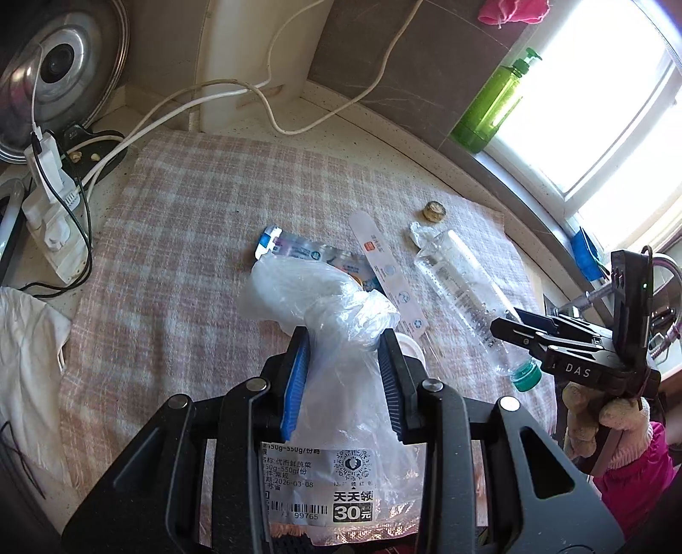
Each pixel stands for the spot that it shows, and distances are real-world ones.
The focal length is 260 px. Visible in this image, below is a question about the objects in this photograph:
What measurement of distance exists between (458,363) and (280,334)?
198mm

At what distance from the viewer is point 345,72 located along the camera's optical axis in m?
0.422

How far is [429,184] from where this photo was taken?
1.562ft

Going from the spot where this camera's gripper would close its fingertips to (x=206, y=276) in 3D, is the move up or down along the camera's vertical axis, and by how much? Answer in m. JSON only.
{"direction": "up", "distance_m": 0.029}

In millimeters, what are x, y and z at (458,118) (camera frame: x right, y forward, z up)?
(223, 410, 293)

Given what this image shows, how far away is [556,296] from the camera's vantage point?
498 mm

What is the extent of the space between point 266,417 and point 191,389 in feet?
0.497

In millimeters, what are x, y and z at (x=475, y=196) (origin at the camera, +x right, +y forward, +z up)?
(284, 493, 158)

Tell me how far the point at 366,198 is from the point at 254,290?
0.885 feet

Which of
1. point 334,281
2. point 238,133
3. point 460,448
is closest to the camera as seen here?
point 460,448

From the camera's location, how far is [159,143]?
268 millimetres

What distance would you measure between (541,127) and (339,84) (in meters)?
0.484

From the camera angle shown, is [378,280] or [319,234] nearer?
[378,280]

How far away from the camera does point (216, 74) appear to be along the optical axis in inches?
9.91

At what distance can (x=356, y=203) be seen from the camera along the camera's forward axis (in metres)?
0.351

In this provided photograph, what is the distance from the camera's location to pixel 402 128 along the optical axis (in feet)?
1.544

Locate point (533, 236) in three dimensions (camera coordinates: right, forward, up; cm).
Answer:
(43.9, 48.7, 7.9)

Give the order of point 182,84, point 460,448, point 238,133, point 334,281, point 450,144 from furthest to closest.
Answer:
point 450,144
point 238,133
point 182,84
point 334,281
point 460,448

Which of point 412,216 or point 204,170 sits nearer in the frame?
point 204,170

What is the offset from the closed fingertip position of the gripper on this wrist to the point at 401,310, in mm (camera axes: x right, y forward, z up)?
(58, 121, -4)

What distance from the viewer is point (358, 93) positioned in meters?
0.451

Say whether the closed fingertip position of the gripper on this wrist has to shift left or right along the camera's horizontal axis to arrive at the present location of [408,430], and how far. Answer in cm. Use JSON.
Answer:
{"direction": "right", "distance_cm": 1.8}

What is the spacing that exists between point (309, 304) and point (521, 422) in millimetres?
99

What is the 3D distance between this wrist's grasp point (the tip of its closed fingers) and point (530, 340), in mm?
158

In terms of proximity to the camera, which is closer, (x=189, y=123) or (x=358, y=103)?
(x=189, y=123)

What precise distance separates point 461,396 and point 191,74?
42.7 cm

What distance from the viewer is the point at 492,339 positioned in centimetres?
22.0
